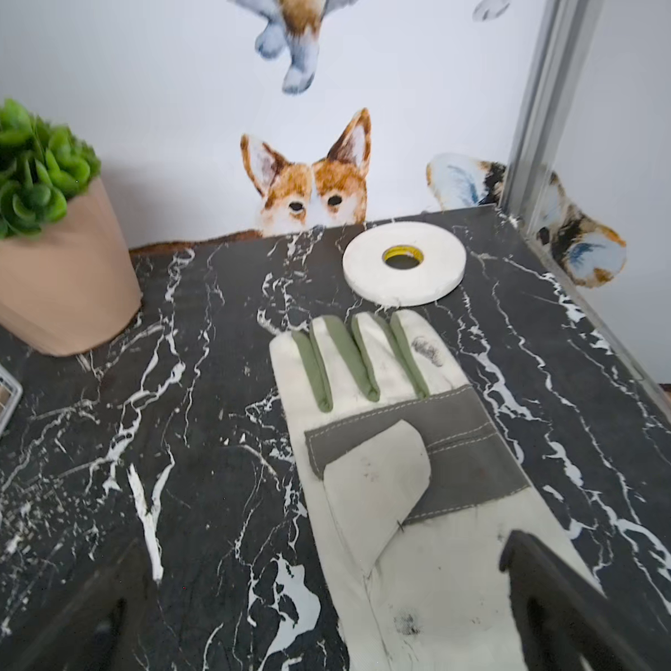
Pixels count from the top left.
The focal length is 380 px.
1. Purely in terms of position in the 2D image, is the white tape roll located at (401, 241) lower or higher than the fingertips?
higher
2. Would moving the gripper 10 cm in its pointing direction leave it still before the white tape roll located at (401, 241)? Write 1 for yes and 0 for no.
1
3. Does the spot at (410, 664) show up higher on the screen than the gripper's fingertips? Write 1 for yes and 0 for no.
0
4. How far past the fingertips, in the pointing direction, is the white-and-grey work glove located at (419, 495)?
~10.3 cm
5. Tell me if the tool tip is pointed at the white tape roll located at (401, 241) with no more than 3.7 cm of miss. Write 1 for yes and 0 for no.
0
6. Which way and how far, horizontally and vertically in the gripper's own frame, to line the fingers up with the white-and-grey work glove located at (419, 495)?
5.4 cm right / 9.3 cm down
